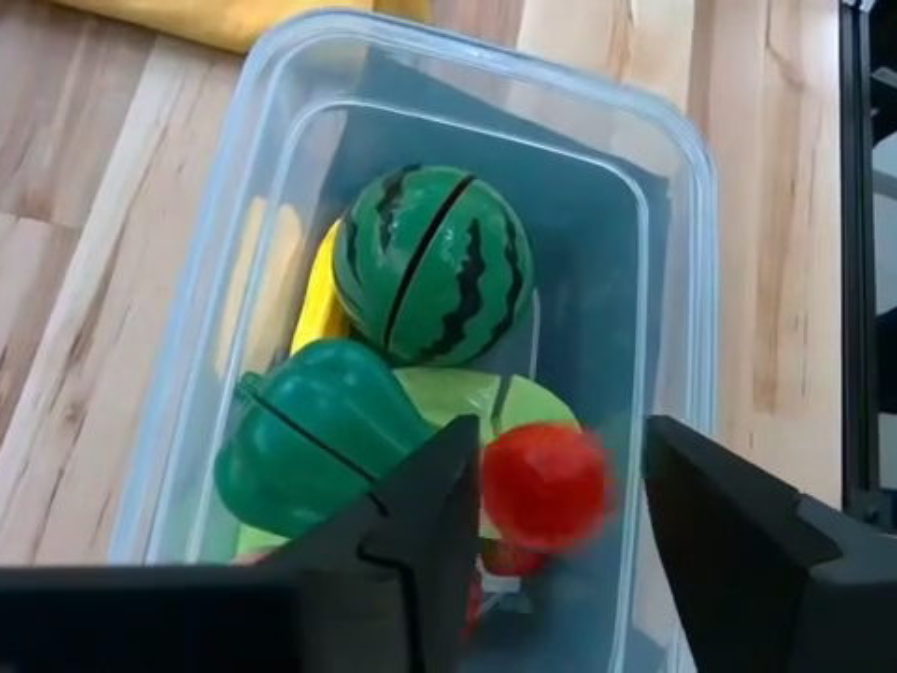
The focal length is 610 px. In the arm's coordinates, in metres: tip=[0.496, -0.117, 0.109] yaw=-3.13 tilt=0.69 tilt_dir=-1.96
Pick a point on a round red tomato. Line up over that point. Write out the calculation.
Round red tomato: at (546, 488)
Going straight down, the gripper lands at: (524, 460)
Offset right in the picture ≈ 0.006 m
Offset up in the picture ≈ -0.006 m
Picture right, in the arm's axes = (cos(yaw), sin(yaw)) = (cos(-3.13), sin(-3.13)) = (-1.000, -0.012)
Picture up, in the arm's axes = (-sin(yaw), cos(yaw)) = (0.012, -1.000)
Move = offset right · picture right + offset up · picture up = 0.006 · (-1.000, -0.012) + (-0.006) · (0.012, -1.000) = (-0.006, 0.006) m
New position = tip + move = (0.496, -0.117) + (-0.006, 0.006) = (0.490, -0.111) m
Distance to move = √((-0.006)² + 0.006²) = 0.008 m
Lined up before moving (within 0.02 m)? 0.008 < 0.02, so yes
